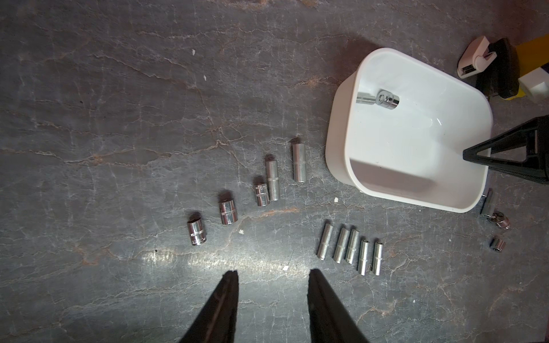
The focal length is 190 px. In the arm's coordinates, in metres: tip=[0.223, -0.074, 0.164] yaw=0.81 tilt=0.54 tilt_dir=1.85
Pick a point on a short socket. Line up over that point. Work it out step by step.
Short socket: at (197, 232)
Where the gripper would land: (238, 213)
Offset right in the image ~ -0.046 m
Offset up in the image ~ -0.017 m
Image right, in the arm's axes = (cos(yaw), sin(yaw)) = (cos(0.81), sin(0.81)) = (0.689, 0.724)
Image up, in the arm's axes = (-sin(yaw), cos(yaw)) = (-0.724, 0.689)
Move = offset right * image right + offset up * image up = -0.046 * (0.689, 0.724) + (-0.017) * (-0.724, 0.689) = (-0.019, -0.045) m
Target = tip + move = (0.223, -0.074) + (-0.019, -0.045) = (0.204, -0.119) m
Distance to move = sqrt((-0.019)**2 + (-0.045)**2) = 0.049 m
Lined up before the move (within 0.02 m)? 0.049 >= 0.02, so no
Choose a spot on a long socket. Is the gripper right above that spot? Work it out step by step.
Long socket: at (328, 227)
Where the gripper would land: (238, 213)
Offset right in the image ~ 0.127 m
Offset up in the image ~ -0.029 m
Image right, in the arm's axes = (cos(yaw), sin(yaw)) = (cos(0.81), sin(0.81)) = (0.689, 0.724)
Image up, in the arm's axes = (-sin(yaw), cos(yaw)) = (-0.724, 0.689)
Move = offset right * image right + offset up * image up = 0.127 * (0.689, 0.724) + (-0.029) * (-0.724, 0.689) = (0.108, 0.072) m
Target = tip + move = (0.223, -0.074) + (0.108, 0.072) = (0.331, -0.002) m
Distance to move = sqrt(0.108**2 + 0.072**2) = 0.130 m
Lined up (within 0.02 m)? 0.130 >= 0.02, so no
